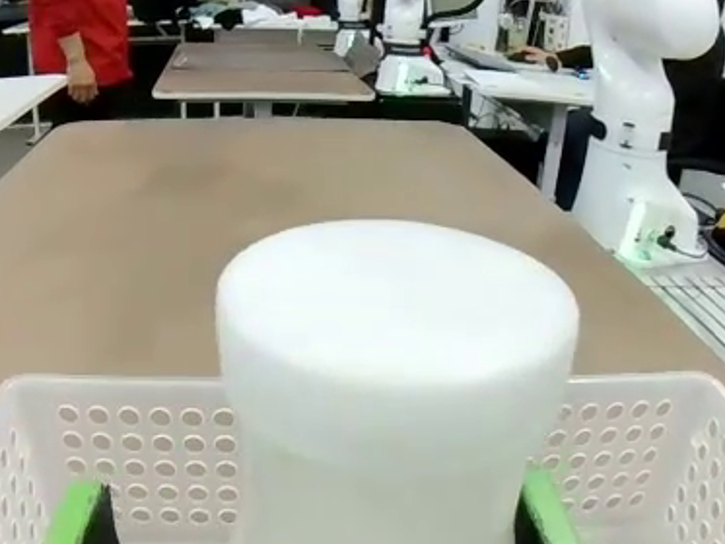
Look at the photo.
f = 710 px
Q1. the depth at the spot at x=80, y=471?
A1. 24.7 cm

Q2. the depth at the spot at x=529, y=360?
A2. 9.3 cm

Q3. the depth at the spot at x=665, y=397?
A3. 26.7 cm

